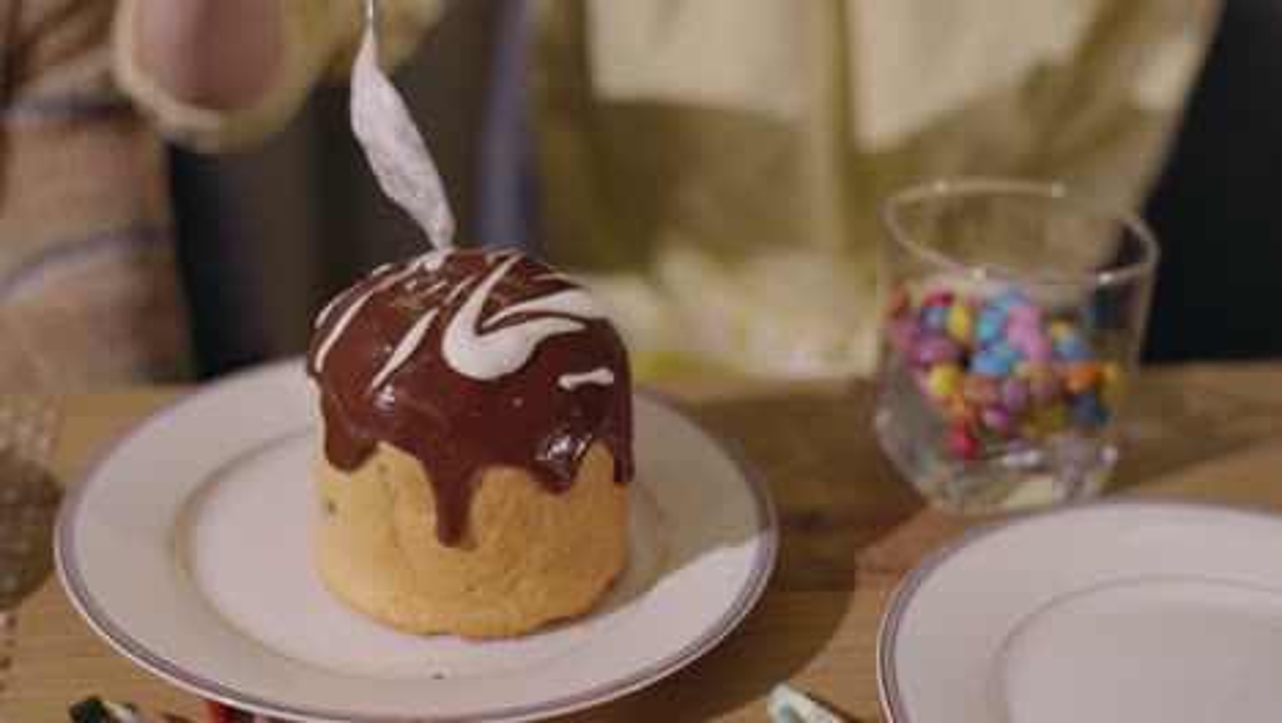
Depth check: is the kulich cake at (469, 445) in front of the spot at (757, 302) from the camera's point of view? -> yes
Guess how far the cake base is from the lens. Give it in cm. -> 58.4
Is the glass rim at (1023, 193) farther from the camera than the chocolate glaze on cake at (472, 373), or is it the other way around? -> glass rim
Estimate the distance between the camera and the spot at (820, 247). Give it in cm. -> 90.4
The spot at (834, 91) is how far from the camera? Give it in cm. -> 88.0
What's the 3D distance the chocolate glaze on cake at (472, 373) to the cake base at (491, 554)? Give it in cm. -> 5.5
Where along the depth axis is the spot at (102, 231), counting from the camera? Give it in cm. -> 84.9
